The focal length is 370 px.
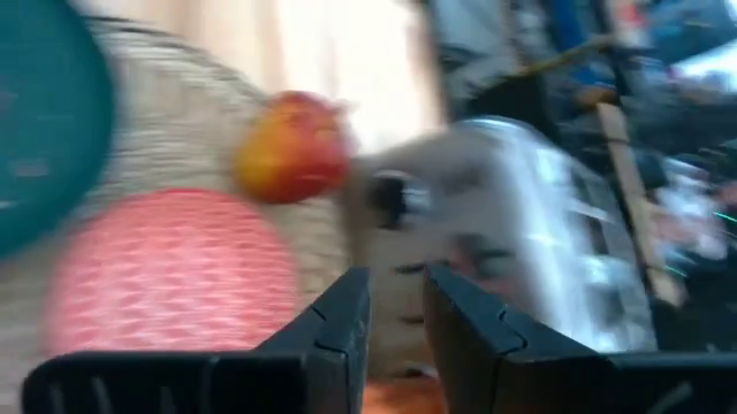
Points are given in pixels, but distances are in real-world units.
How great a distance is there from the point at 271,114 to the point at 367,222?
125 mm

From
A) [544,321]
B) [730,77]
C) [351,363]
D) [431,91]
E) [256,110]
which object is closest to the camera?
[351,363]

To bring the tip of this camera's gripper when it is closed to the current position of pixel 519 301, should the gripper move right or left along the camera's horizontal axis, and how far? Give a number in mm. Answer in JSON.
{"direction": "right", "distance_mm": 90}

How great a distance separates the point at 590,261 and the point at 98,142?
37.3 cm

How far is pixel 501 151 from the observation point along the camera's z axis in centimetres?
26.8

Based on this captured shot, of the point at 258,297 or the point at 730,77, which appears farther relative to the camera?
the point at 730,77

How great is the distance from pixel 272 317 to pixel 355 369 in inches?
6.40

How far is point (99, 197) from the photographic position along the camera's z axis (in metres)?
0.217

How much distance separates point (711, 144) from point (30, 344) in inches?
130.78

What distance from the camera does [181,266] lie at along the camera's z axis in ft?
0.617

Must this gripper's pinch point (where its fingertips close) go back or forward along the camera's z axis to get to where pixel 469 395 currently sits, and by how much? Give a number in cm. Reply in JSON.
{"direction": "back", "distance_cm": 3.6}

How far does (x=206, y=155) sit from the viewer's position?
0.276 meters

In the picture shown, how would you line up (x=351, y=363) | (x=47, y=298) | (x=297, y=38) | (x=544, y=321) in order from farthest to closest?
1. (x=297, y=38)
2. (x=544, y=321)
3. (x=47, y=298)
4. (x=351, y=363)

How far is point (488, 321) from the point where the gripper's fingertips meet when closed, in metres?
0.043

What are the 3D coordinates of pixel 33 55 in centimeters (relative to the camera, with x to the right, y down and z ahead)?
(-18.3, -8.5, 20.5)

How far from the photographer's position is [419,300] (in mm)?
291

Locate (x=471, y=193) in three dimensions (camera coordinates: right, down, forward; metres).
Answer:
(0.078, -0.012, 0.273)

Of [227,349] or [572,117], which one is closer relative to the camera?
[227,349]

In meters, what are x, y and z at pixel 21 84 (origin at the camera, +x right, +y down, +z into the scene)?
(-0.184, -0.067, 0.198)

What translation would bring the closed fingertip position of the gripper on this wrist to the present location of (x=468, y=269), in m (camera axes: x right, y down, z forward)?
(0.063, 0.025, 0.158)

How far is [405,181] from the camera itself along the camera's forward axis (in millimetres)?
311

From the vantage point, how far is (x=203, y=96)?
286 millimetres

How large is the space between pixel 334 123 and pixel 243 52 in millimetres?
129

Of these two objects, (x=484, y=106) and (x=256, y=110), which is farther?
(x=484, y=106)

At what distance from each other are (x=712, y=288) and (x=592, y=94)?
1.569 m

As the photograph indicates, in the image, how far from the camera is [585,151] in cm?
262.4

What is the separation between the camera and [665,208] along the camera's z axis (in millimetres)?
2562
